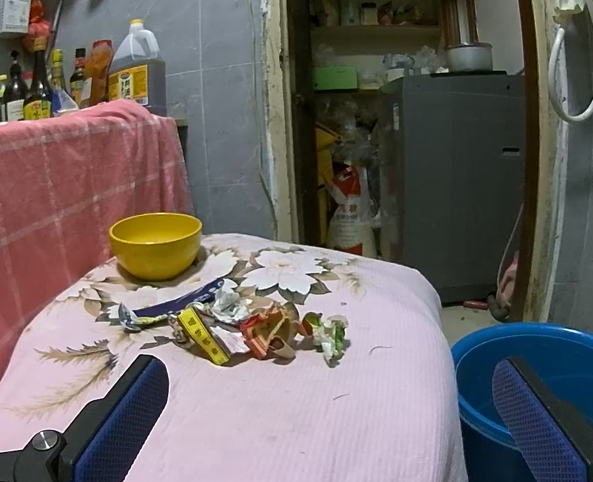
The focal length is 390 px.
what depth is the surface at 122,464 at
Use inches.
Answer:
3.0 in
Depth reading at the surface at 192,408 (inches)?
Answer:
10.7 in
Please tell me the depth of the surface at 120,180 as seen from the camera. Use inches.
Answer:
23.6 in
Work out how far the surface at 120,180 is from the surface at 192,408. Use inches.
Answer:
17.9 in
